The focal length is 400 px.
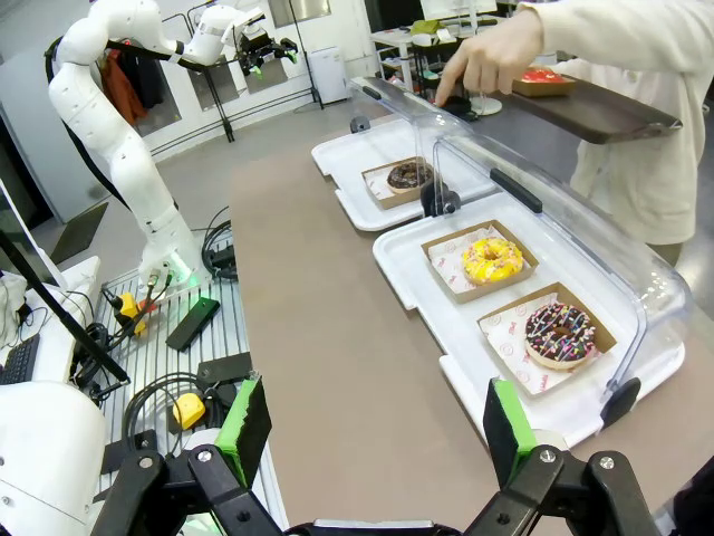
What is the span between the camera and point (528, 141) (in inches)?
106.52

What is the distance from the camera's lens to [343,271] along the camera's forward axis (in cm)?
69.2

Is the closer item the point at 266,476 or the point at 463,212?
the point at 266,476

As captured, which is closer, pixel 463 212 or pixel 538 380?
pixel 538 380

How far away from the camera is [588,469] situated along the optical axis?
8.3 centimetres

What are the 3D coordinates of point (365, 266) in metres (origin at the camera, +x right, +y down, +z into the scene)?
(0.013, -0.018, 0.689)

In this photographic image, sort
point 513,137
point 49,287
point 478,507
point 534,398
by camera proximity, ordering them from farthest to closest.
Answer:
point 513,137 > point 49,287 > point 534,398 > point 478,507

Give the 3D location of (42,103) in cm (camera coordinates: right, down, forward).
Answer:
(-314.2, -173.3, 288.0)

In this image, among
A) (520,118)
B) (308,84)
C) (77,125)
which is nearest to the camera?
(77,125)

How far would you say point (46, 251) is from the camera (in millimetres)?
3071

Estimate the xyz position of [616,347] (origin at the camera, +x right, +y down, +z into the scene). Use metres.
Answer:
(0.327, 0.089, 0.434)

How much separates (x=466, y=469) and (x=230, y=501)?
393 mm

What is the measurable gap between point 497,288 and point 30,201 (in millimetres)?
5108

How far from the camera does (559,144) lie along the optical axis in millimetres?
2596

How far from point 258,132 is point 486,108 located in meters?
2.17

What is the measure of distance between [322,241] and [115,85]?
144.76 inches

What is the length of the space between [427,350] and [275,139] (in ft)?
11.03

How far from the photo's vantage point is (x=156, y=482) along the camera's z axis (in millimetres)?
83

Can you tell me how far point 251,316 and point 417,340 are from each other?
0.926 ft

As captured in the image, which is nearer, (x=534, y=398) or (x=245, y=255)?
(x=534, y=398)

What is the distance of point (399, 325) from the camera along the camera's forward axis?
578mm

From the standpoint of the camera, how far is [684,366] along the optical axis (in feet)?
1.33

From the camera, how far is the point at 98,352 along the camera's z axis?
628mm
